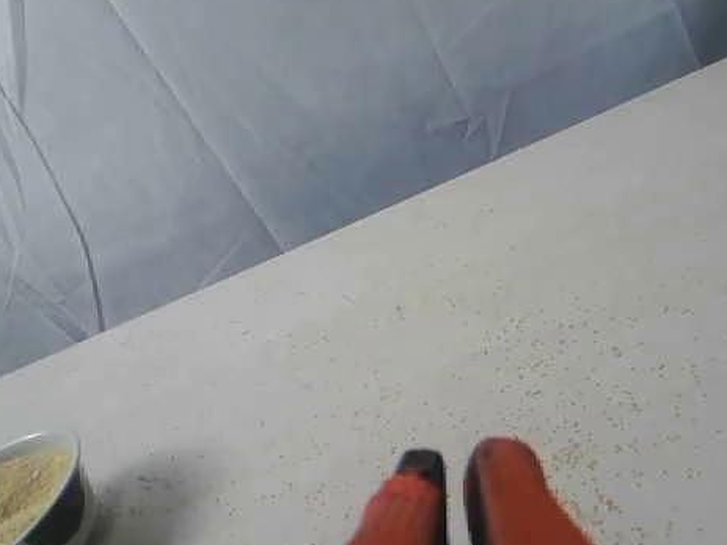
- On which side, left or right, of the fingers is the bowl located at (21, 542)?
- Left.
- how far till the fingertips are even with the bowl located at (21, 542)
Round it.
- 0.24 m.
